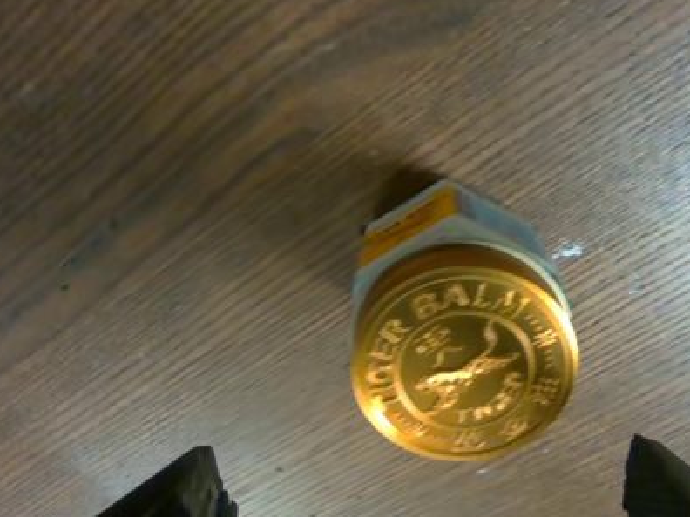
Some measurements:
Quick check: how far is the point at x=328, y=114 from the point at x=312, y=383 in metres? Around 0.074m
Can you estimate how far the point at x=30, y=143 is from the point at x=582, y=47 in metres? Around 0.130m
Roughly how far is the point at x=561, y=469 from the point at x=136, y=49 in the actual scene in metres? Around 0.160m
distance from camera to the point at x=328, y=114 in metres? Around 0.132m
